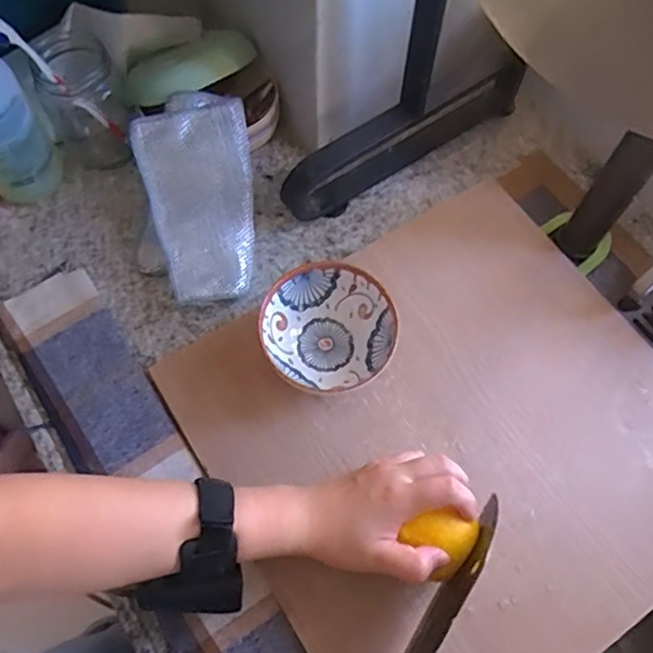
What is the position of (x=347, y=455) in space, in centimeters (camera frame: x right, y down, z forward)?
(1.8, 10.7, 48.9)

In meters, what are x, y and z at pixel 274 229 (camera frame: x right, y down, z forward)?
(-0.051, -0.096, 0.584)

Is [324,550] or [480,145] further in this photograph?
[480,145]

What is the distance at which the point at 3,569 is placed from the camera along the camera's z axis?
1.003ft

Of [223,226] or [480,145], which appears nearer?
[223,226]

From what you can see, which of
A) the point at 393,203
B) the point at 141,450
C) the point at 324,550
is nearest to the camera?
the point at 324,550

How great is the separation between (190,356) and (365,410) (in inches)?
6.36

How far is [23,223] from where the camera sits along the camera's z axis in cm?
58.5

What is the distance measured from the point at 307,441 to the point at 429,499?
0.135 m

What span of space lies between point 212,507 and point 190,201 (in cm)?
29.0

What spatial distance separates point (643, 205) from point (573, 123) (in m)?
0.120

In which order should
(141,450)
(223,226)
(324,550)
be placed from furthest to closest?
(223,226)
(141,450)
(324,550)

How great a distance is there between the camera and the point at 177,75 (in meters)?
0.556

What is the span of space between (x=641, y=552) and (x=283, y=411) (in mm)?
302

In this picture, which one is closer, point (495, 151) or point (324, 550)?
point (324, 550)

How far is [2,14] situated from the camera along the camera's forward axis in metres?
0.511

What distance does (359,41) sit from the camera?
0.522 metres

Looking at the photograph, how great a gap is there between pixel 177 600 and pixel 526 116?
22.95 inches

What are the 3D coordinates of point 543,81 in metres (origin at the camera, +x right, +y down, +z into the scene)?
(0.241, -0.272, 0.655)

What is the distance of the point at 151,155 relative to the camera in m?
0.543

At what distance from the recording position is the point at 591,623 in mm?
433

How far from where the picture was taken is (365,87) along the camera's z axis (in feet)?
1.854

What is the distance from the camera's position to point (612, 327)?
528 millimetres
